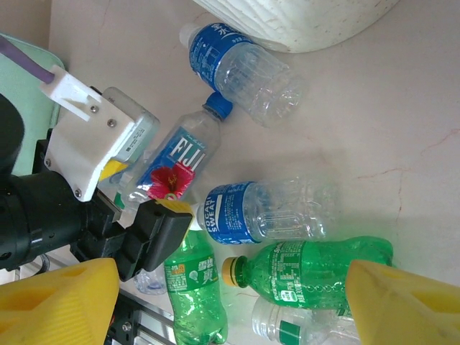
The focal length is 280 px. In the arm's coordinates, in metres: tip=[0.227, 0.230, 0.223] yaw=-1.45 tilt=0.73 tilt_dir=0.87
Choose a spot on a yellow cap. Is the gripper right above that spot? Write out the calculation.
Yellow cap: pixel (228, 272)
Going straight down, the gripper lands at: (345, 216)
Offset right in the picture ~ -0.107 m
Offset up in the picture ~ -0.060 m
Picture right, in the arm's axes = (cos(yaw), sin(yaw)) = (cos(-1.45), sin(-1.45)) = (0.121, -0.993)
Picture up, in the arm's axes = (-sin(yaw), cos(yaw)) = (0.993, 0.121)
Move = offset right * picture right + offset up * picture up = -0.107 * (0.121, -0.993) + (-0.060) * (0.993, 0.121) = (-0.073, 0.099) m
New position = tip + move = (0.227, 0.230) + (-0.073, 0.099) = (0.154, 0.329) m
Distance to move = sqrt((-0.073)**2 + 0.099**2) = 0.123 m
Lined up (within 0.02 m)? 0.123 >= 0.02, so no
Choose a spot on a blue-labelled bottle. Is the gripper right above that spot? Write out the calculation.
Blue-labelled bottle: pixel (237, 61)
Going straight down, the gripper lands at: (345, 216)
Offset right in the picture ~ -0.086 m
Offset up in the picture ~ 0.151 m
Picture right, in the arm's axes = (cos(yaw), sin(yaw)) = (cos(-1.45), sin(-1.45)) = (0.121, -0.993)
Picture up, in the arm's axes = (-sin(yaw), cos(yaw)) = (0.993, 0.121)
Move = offset right * picture right + offset up * picture up = -0.086 * (0.121, -0.993) + 0.151 * (0.993, 0.121) = (0.140, 0.104) m
New position = tip + move = (0.227, 0.230) + (0.140, 0.104) = (0.367, 0.334) m
Distance to move = sqrt(0.140**2 + 0.104**2) = 0.174 m
Lined up (within 0.02 m)? 0.174 >= 0.02, so no
